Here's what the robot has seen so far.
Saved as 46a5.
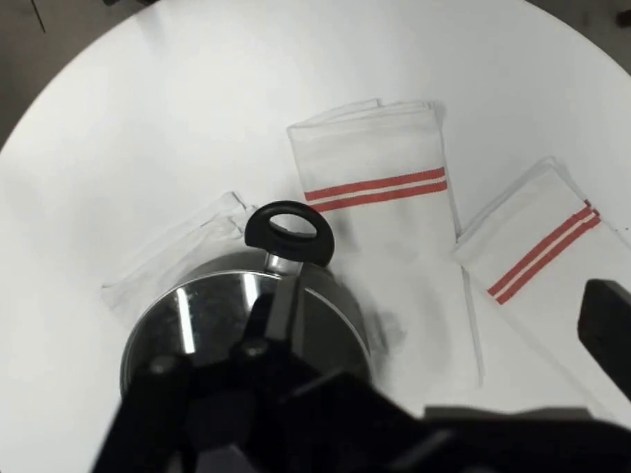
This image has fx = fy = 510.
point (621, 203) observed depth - 537 millimetres.
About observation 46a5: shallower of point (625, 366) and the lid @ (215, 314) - Point (625, 366).
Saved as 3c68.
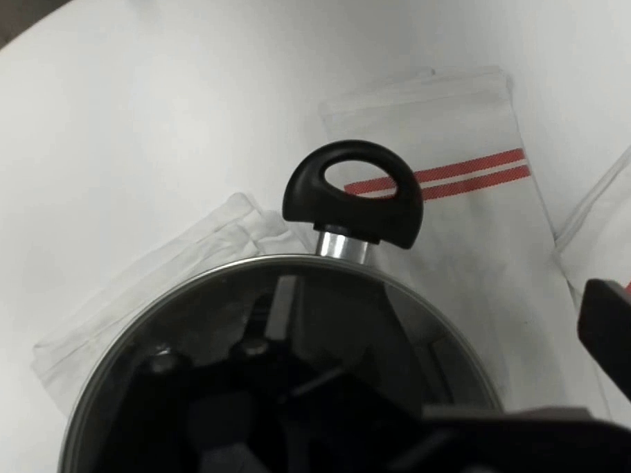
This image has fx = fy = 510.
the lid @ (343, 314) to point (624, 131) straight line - 307 millimetres.
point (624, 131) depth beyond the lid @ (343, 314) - 130 millimetres.
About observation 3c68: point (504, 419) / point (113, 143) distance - 379 millimetres.
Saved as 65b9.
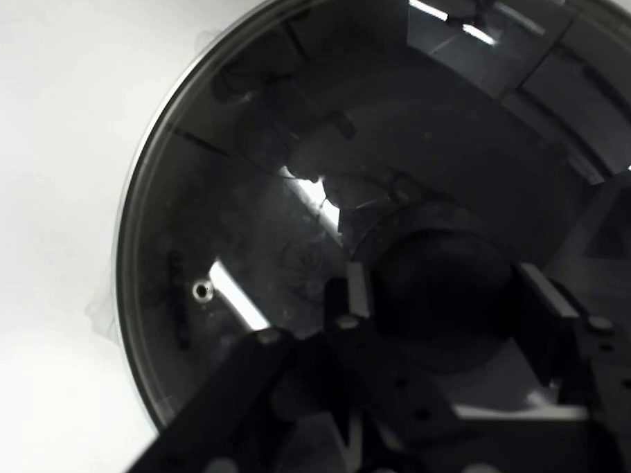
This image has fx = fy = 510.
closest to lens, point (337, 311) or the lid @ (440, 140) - Point (337, 311).
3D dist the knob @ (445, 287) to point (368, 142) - 146 millimetres.
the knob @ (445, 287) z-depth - 149 millimetres.
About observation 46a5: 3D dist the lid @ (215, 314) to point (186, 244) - 134 millimetres.
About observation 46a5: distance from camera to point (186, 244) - 575 millimetres.
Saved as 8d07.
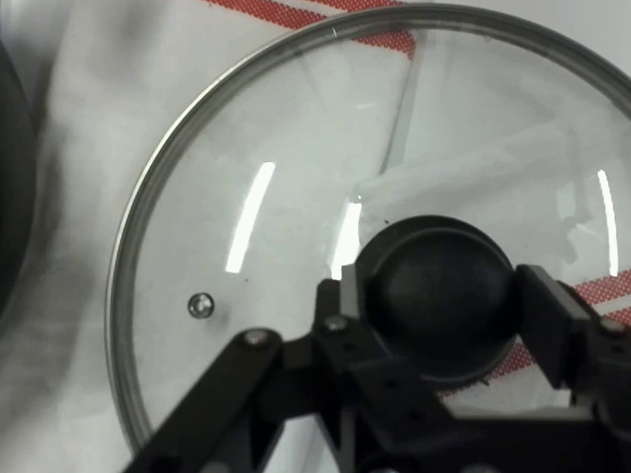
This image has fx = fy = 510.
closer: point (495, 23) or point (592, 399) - Point (592, 399).
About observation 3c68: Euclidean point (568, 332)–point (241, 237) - 271 millimetres.
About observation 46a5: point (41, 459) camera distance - 665 millimetres.
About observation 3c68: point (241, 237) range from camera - 393 millimetres.
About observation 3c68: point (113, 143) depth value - 404 millimetres.
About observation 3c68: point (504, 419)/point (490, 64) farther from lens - Point (490, 64).
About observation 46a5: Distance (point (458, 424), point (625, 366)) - 67 millimetres.
